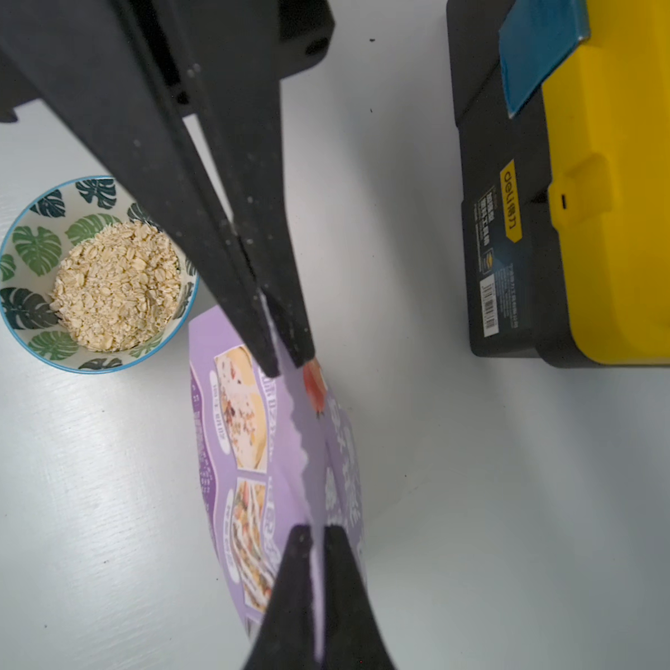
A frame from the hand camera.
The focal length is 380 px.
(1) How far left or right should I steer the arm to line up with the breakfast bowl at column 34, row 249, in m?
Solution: left 0.188
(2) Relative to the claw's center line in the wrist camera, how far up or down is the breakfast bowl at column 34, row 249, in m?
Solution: up 0.021
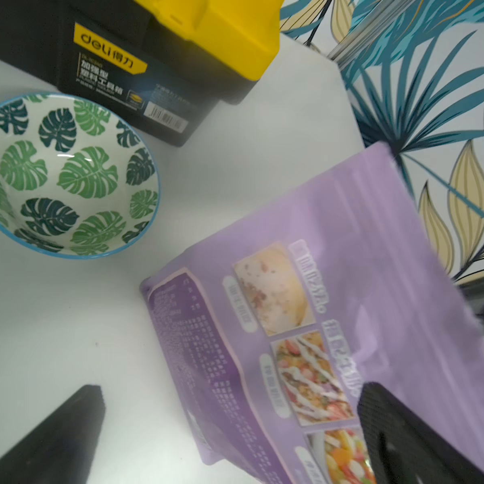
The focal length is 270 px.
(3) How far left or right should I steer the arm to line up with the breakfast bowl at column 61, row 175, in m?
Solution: left 0.145
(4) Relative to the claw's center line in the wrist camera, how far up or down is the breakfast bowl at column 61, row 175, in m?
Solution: up 0.030
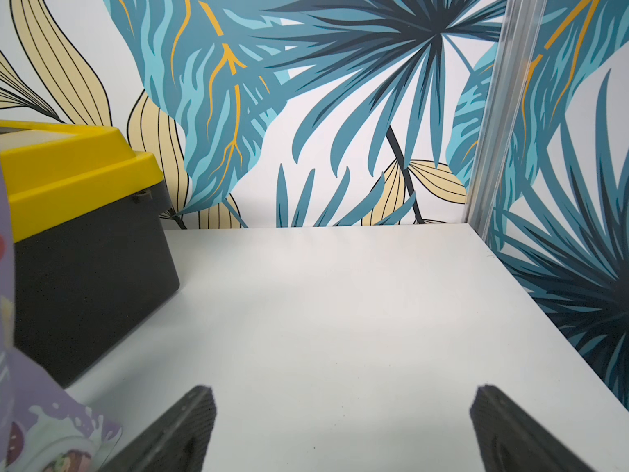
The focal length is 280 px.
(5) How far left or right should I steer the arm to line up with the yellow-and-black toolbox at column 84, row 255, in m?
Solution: left 0.218
